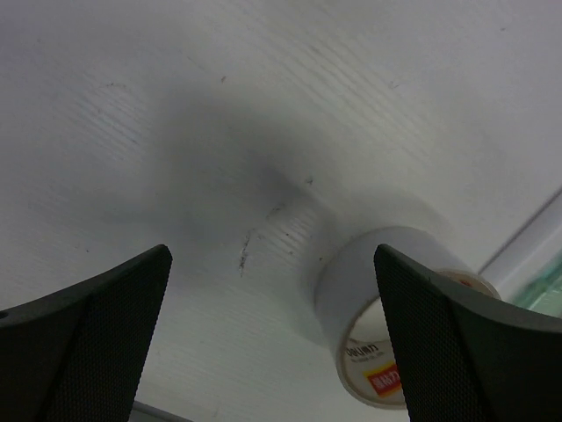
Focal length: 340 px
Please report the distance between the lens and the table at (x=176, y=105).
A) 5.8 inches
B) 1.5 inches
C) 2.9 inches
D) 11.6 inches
A
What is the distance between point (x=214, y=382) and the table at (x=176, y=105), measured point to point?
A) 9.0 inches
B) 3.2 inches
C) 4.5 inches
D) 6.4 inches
D
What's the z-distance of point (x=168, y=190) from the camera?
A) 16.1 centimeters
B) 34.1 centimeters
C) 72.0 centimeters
A
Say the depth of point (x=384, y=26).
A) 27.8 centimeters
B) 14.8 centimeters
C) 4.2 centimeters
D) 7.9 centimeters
B
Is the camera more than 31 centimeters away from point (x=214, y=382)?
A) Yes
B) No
B
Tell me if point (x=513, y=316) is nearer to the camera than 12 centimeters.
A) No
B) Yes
B
